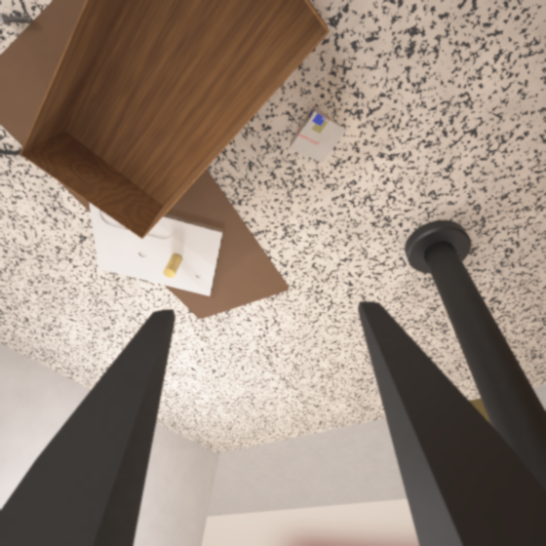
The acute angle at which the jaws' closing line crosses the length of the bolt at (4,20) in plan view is 3 deg.
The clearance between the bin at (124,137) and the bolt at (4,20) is 65 mm.
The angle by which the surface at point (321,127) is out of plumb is 62 deg.
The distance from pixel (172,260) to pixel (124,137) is 191 mm.
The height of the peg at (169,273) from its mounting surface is 41 mm.
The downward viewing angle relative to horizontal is 48 deg.
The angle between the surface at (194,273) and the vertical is 87 deg.
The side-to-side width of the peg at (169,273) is 20 mm.
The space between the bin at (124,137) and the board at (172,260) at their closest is 12 mm.
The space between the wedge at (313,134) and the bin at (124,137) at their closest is 51 mm.
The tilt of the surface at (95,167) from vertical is 0 deg.
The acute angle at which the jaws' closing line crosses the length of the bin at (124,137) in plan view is 45 deg.
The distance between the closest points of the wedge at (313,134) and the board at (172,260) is 175 mm.
